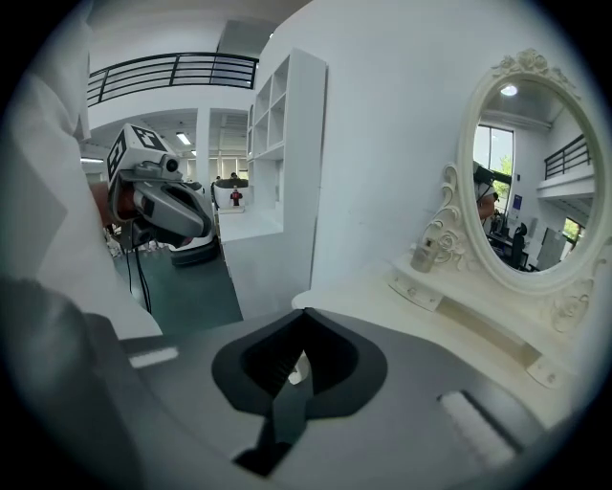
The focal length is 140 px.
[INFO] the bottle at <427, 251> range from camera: 37.3 centimeters
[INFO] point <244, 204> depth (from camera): 172.4 centimeters
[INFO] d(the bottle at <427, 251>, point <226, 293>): 175.2 centimeters
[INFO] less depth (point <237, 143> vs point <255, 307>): point <255, 307>
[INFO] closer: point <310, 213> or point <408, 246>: point <408, 246>
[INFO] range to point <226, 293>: 144.4 centimeters
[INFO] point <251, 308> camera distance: 104.9 centimeters
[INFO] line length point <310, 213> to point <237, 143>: 494.4 centimeters
